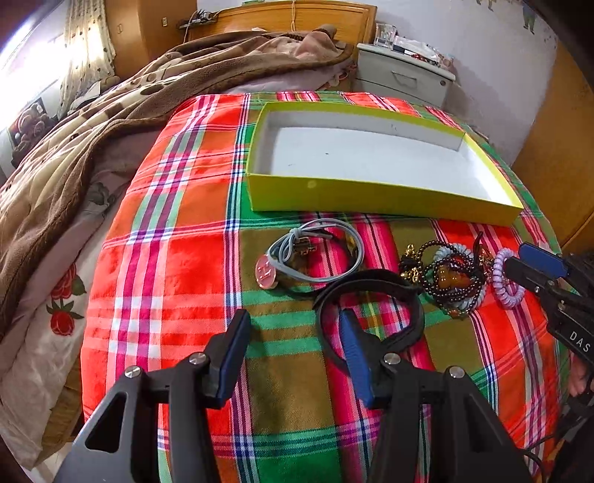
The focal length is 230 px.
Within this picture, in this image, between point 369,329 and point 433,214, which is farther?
point 433,214

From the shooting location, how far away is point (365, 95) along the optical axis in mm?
315

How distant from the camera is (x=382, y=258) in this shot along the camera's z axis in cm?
14.8

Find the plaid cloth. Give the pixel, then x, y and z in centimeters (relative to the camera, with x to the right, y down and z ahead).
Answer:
(185,222), at (-8.2, -2.5, 15.7)

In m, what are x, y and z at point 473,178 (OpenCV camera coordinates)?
(0.230, -0.098, 0.212)

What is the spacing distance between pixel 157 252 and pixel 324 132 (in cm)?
21.2

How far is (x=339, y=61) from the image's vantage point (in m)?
0.548

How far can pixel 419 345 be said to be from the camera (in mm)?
116

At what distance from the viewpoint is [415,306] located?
122 millimetres

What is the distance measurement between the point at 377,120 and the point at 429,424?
0.987 ft

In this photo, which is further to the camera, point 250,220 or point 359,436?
point 250,220

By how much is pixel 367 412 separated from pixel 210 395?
84 mm

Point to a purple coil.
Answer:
[505, 282]

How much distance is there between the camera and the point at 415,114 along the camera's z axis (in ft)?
0.980

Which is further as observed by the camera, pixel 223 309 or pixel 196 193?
pixel 196 193

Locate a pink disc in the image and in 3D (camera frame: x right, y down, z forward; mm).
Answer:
(267, 273), at (-15, 10, 130)

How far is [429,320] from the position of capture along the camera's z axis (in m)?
0.124

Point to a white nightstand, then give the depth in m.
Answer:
(401, 74), 0.599 m

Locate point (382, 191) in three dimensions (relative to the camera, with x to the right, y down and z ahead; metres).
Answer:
(0.061, -0.045, 0.146)

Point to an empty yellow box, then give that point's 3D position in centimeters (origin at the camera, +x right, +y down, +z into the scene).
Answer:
(371, 196), at (5.5, -4.1, 15.1)

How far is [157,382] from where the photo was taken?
0.211 feet

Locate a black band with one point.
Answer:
(371,308)

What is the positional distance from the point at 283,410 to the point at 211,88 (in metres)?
0.554
